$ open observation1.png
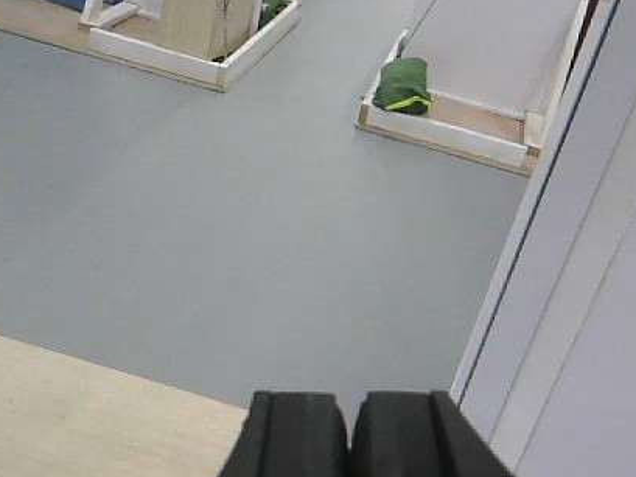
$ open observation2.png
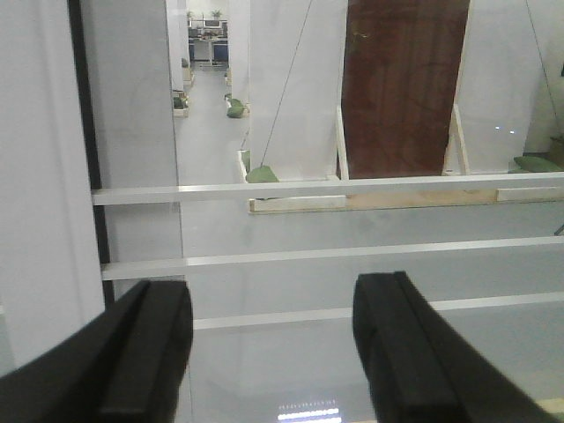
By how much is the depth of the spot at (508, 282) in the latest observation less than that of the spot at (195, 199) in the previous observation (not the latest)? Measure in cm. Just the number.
169
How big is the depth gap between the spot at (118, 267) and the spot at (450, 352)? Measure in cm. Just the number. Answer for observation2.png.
28
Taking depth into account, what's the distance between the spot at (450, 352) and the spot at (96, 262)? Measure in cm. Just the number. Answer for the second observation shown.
33
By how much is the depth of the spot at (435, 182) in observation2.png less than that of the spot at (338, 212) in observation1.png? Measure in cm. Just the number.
184
